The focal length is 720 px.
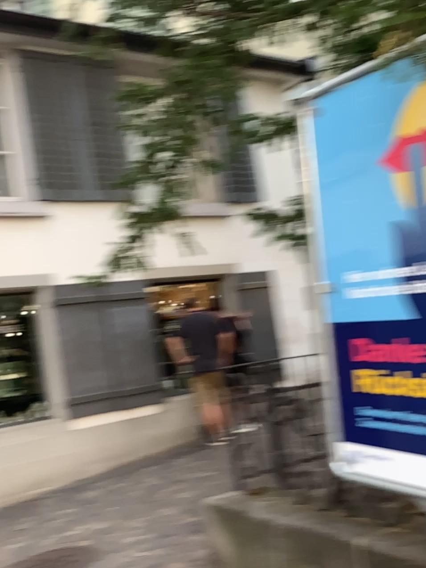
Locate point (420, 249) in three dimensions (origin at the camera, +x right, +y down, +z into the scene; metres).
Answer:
(0.58, -0.09, 2.00)

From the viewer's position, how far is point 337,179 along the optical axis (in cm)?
227

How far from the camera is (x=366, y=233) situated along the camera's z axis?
7.13 feet

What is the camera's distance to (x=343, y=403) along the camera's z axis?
232 cm

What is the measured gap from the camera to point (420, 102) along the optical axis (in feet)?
6.48

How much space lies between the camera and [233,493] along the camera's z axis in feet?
15.1

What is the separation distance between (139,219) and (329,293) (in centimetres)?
129

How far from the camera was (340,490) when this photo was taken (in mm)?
3739

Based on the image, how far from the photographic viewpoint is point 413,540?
117 inches

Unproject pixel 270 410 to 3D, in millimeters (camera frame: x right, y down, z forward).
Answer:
(333, 738, 4152)

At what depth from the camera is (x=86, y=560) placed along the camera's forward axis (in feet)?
15.4

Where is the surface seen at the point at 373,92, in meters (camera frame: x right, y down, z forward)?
(0.47, -0.56, 2.12)

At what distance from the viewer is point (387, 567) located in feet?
9.74
